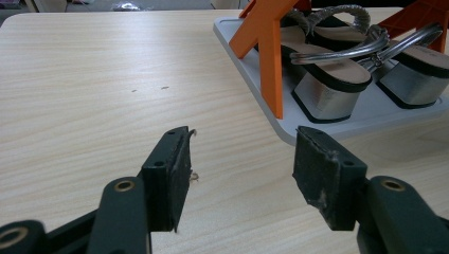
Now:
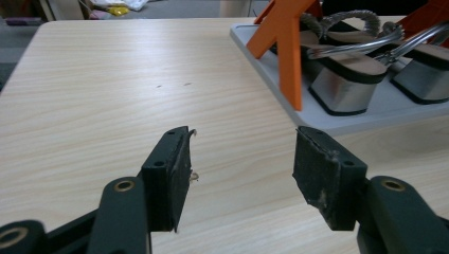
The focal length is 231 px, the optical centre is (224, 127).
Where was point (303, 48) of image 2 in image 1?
[286, 50]
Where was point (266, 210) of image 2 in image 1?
[240, 230]
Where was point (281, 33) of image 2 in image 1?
[262, 35]
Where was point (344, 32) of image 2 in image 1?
[333, 27]
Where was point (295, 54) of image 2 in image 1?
[276, 59]
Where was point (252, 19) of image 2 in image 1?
[238, 12]
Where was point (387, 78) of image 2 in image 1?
[373, 81]
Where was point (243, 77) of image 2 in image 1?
[224, 79]
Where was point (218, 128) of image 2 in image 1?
[195, 138]
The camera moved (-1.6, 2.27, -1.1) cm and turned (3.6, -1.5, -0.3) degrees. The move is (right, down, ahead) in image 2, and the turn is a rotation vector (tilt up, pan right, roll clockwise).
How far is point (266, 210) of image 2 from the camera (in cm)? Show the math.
Same point in image 1: (240, 230)
Lens distortion: small
Corrected for the turn = (240, 230) rotated by (-3.6, 1.5, 0.3) degrees = (246, 248)
Shift in y = 248 - 210 = 38 px
Pixels from centre = 248 - 127 = 121 px
Depth = (focal length · move down - pixels from centre · move ahead) / shift = (231 · 2.27 - 121 · (-1.1)) / 38 = (524.37 - (-133.1)) / 38 = 657.47 / 38 = 17.3 cm
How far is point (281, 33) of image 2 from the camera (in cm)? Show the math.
Same point in image 1: (262, 35)
Lens distortion: small
Corrected for the turn = (262, 35) rotated by (-3.6, 1.5, 0.3) degrees = (268, 51)
Shift in y = 51 - 33 = 18 px
Pixels from centre = 51 - 127 = -76 px
Depth = (focal length · move down - pixels from centre · move ahead) / shift = (231 · 2.27 - (-76) · (-1.1)) / 18 = (524.37 - 83.6) / 18 = 440.77 / 18 = 24.5 cm
